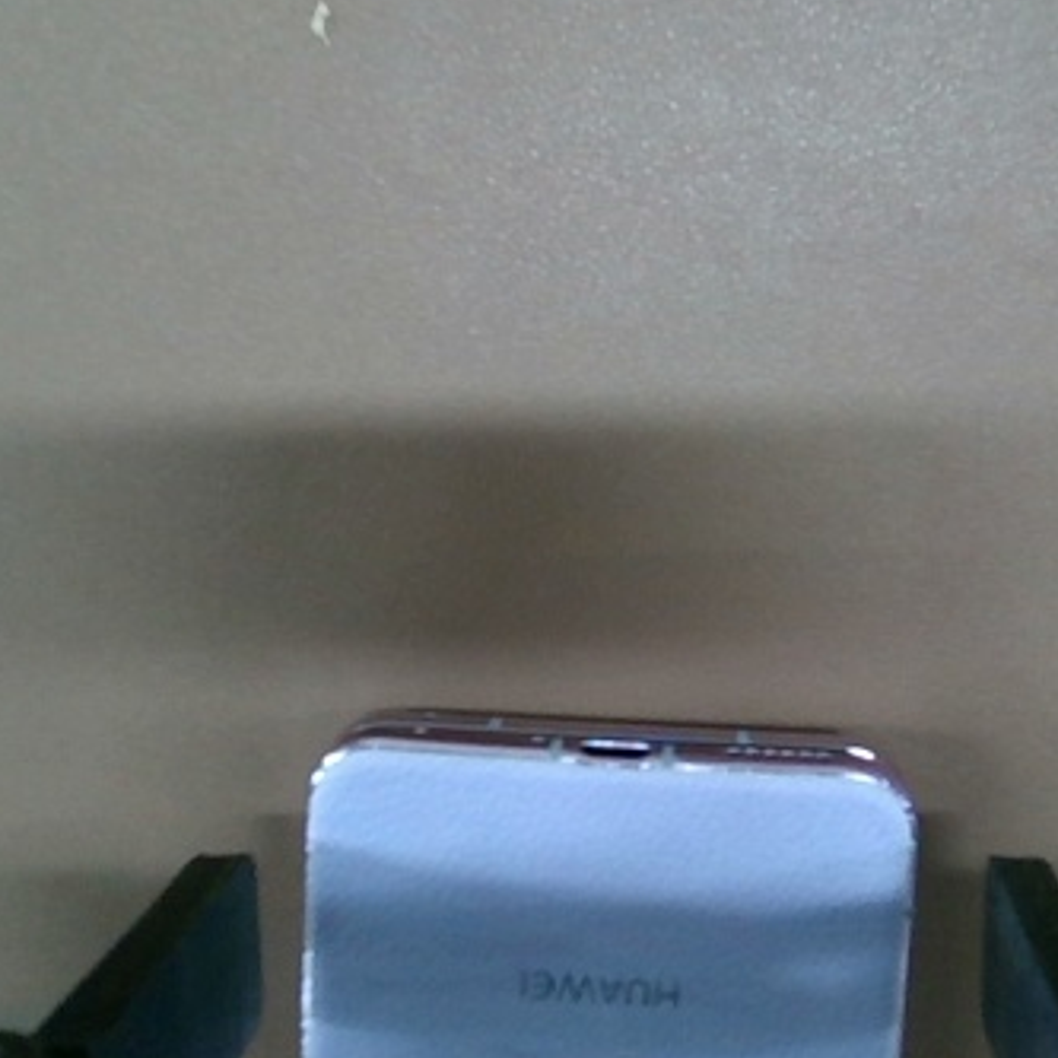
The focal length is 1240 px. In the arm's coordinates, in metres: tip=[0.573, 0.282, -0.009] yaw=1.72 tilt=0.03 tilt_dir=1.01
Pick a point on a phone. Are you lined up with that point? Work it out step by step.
Phone: at (608, 938)
Going straight down, the gripper lands at: (622, 886)
Error right in the picture ≈ -0.002 m
Error up in the picture ≈ 0.001 m
Picture right, in the arm's axes = (cos(yaw), sin(yaw)) = (cos(1.72), sin(1.72)) = (-0.149, 0.989)
Picture up, in the arm's axes = (-sin(yaw), cos(yaw)) = (-0.989, -0.149)
Move = error right * picture right + error up * picture up = -0.002 * (-0.149, 0.989) + 0.001 * (-0.989, -0.149) = (-0.001, -0.002) m
Goal = tip + move = (0.573, 0.282) + (-0.001, -0.002) = (0.572, 0.280) m
Distance to move = sqrt((-0.001)^2 + (-0.002)^2) = 0.002 m
Lined up (within 0.02 m)? 0.002 < 0.02, so yes
